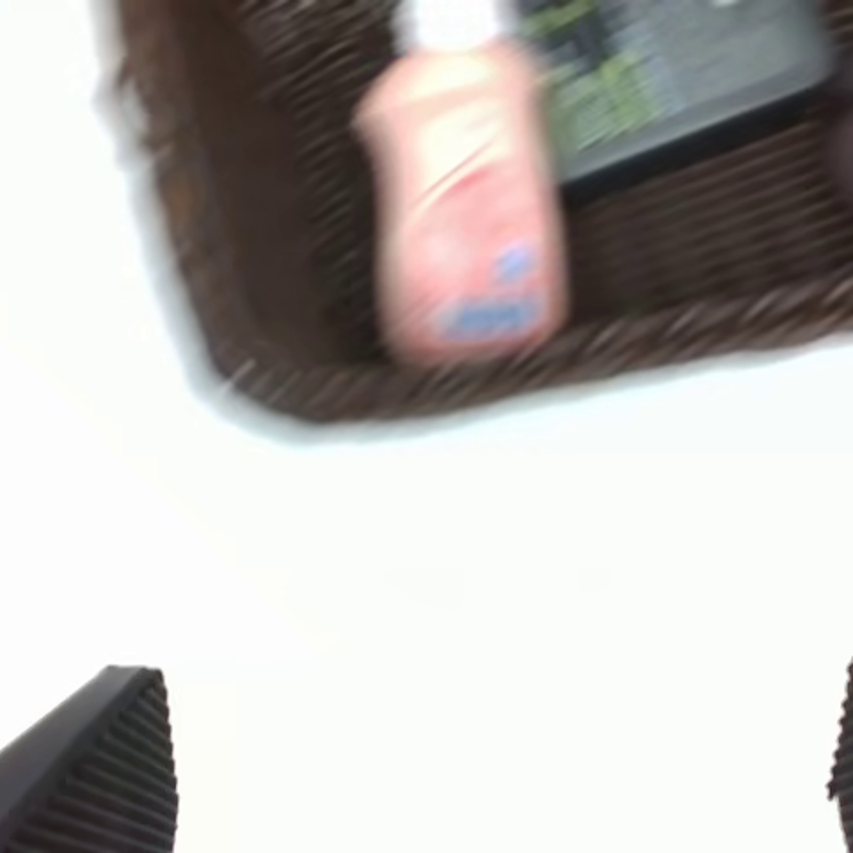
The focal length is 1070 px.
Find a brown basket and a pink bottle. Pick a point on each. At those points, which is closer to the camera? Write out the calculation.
Brown basket: pixel (606, 354), depth ≈ 26.9 cm
Pink bottle: pixel (461, 221), depth ≈ 31.7 cm
Compare the depths: 26.9 < 31.7
Closer: brown basket
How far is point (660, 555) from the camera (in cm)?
36.4
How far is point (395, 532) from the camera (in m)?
0.364
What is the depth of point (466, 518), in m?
0.365
